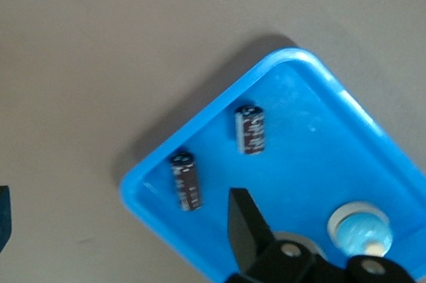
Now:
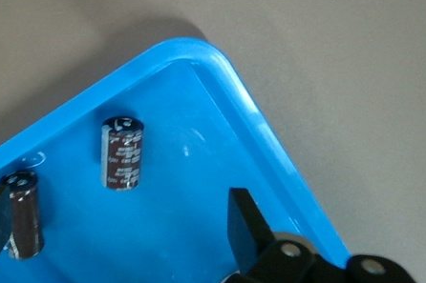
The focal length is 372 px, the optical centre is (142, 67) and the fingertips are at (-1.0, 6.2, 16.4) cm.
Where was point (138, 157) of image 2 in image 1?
[263, 130]
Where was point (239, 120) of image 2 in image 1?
[329, 96]
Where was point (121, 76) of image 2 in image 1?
[243, 82]
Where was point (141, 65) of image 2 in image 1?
[259, 70]
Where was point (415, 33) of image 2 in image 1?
out of view
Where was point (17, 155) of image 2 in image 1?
[178, 145]
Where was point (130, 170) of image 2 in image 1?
[259, 139]
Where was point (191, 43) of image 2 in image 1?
[290, 51]
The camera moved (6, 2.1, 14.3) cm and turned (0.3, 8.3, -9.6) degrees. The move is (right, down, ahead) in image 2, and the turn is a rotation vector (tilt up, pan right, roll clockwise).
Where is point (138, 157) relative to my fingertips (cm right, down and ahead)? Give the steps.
Match in image 1: (263, 130)
Lens distortion: small
With the camera's turn undone = (263, 130) rotated by (-0.3, -8.3, 9.6) degrees = (194, 144)
Parallax in x = 194 - 138 = 56 px
Pixels from centre = 194 - 142 = 52 px
Depth = (focal length * move right - pixels from centre * move ahead) / parallax = (372 * 6 - 52 * 14.3) / 56 = (2232 - 743.6) / 56 = 1488.4 / 56 = 26.6 cm
Right of the camera = (x - centre x) * depth / focal length = (138 - 142) * 26.6 / 372 = -0.3 cm
Down from the camera = (y - centre y) * depth / focal length = (157 - 67) * 26.6 / 372 = 6.4 cm
From the fingertips = (right, down, depth) - fingertips = (-0.3, 6.4, 26.6) - (-1.0, 6.2, 16.4) = (0.7, 0.2, 10.2) cm
Between the fingers? no
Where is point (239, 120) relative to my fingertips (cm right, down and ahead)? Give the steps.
Match in image 1: (329, 96)
Lens distortion: small, but the parallax is too slight for a reliable depth
Estimated depth ≈ 25.7 cm
Right of the camera = (x - centre x) * depth / focal length = (239 - 142) * 25.7 / 372 = 6.7 cm
Down from the camera = (y - centre y) * depth / focal length = (120 - 67) * 25.7 / 372 = 3.7 cm
From the fingertips = (right, down, depth) - fingertips = (6.7, 3.7, 25.7) - (-1.0, 6.2, 16.4) = (7.7, -2.5, 9.3) cm
Between the fingers? no
